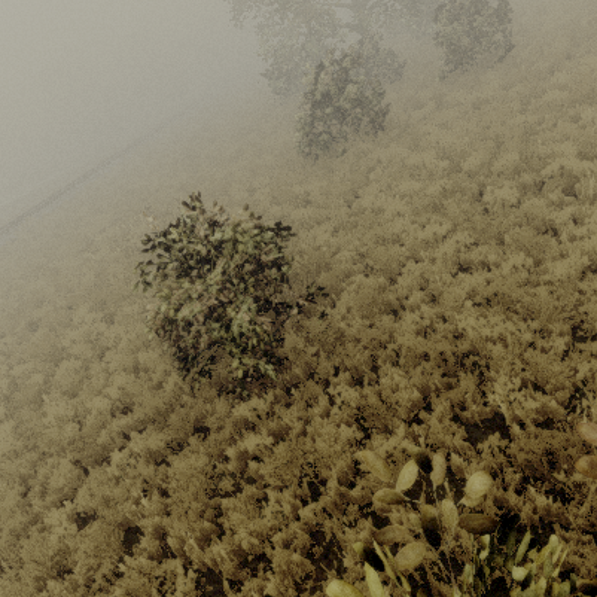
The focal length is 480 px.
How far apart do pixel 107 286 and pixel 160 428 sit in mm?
8081

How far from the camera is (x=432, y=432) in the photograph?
5.75m

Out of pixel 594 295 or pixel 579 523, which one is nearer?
pixel 579 523

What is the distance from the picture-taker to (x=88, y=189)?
105ft

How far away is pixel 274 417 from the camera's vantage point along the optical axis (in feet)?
22.1

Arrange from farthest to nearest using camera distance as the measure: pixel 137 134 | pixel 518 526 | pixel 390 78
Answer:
pixel 137 134
pixel 390 78
pixel 518 526

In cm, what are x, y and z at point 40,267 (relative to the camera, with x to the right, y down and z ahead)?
(-1061, -130, 1875)

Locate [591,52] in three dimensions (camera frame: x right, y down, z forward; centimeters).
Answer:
(889, -753, 1504)

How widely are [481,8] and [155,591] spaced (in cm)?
2079

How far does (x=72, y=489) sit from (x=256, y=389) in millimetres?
3427

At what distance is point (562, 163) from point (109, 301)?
10.8m

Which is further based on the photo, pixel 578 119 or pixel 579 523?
pixel 578 119

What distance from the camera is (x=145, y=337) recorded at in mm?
10027

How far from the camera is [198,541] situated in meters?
5.74

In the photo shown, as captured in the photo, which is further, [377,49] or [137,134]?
[137,134]

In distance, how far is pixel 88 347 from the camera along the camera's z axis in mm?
11203

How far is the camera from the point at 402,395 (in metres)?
6.27

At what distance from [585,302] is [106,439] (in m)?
7.33

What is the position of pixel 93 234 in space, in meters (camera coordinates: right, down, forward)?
(-9.23, -2.88, 20.56)

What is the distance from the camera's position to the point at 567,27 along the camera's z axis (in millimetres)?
17995

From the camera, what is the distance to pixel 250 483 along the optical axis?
6.42m

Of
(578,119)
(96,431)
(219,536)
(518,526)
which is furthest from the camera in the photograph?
(578,119)

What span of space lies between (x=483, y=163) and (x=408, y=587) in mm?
11065
